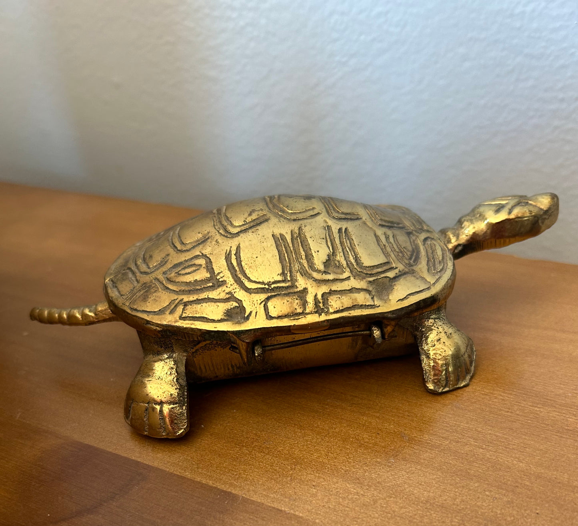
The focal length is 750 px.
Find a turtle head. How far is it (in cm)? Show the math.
Position in the image: (501, 223)
Edges: (445, 241), (557, 204)
Span in the image = sqrt((557 - 445)^2 + (241 - 204)^2) = 118 px
Actual span: about 3.4 cm
Depth = focal length * actual span / span in the image = 750 * 3.4 / 118 = 21.6 cm
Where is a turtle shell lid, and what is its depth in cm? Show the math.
Position in the image: (281, 267)
Edges: (105, 281), (449, 253)
Span in the image = sqrt((449 - 105)^2 + (281 - 253)^2) = 345 px
Actual span: about 9.0 cm
Depth = focal length * actual span / span in the image = 750 * 9.0 / 345 = 19.6 cm
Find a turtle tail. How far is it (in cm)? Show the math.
Position in the image: (75, 315)
Edges: (30, 315), (113, 314)
Span in the image = sqrt((113 - 30)^2 + (315 - 314)^2) = 83 px
Actual span: about 2.4 cm
Depth = focal length * actual span / span in the image = 750 * 2.4 / 83 = 21.7 cm
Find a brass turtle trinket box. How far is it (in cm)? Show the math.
Position in the image: (293, 294)
Edges: (34, 319), (556, 218)
Span in the image = sqrt((556 - 34)^2 + (319 - 218)^2) = 532 px
Actual span: about 14.0 cm
Depth = focal length * actual span / span in the image = 750 * 14.0 / 532 = 19.7 cm
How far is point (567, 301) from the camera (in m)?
0.243
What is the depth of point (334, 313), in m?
0.186
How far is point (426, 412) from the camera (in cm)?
20.0
